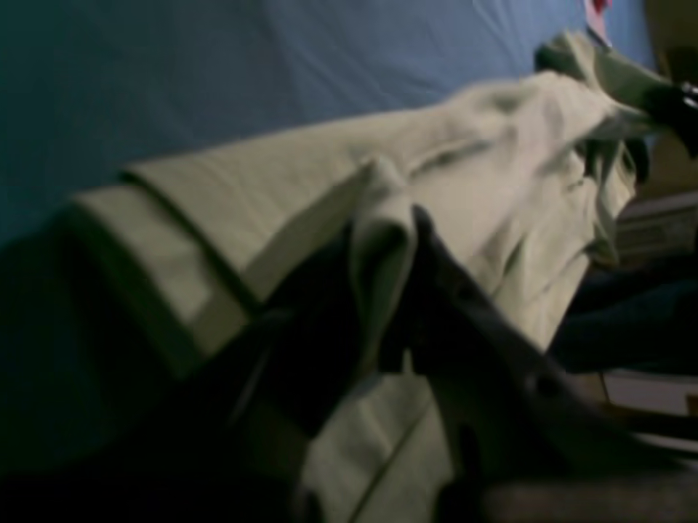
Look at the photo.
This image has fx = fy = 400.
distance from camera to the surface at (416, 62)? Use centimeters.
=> 22.5
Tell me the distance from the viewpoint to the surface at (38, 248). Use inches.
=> 4.4
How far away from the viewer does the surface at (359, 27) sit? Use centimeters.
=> 19.8
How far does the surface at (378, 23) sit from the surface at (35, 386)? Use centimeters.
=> 20.9
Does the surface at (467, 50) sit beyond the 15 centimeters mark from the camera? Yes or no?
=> yes
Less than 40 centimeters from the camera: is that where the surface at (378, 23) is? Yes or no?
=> yes
